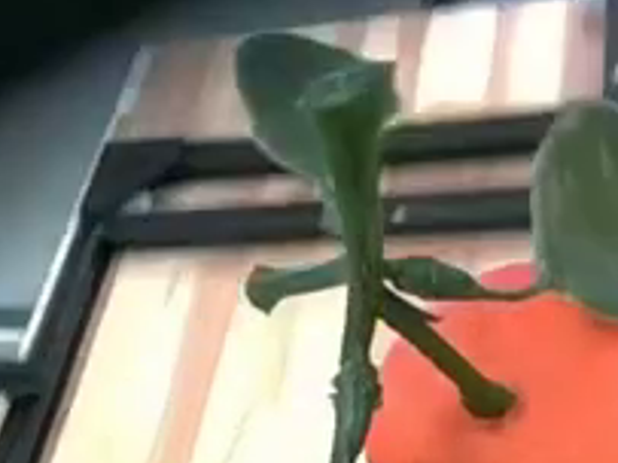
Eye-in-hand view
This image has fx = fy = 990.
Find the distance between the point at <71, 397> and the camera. Around 57.7 cm
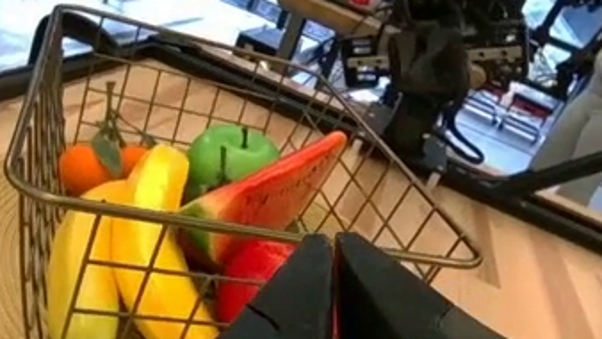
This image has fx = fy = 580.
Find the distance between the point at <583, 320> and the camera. Around 55.1 cm
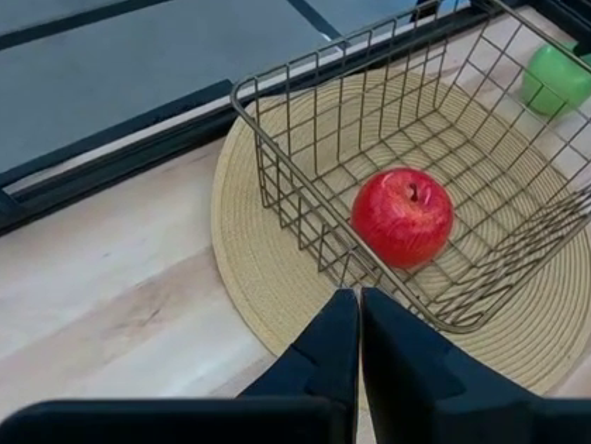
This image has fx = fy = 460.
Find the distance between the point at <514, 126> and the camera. Around 51.2 cm
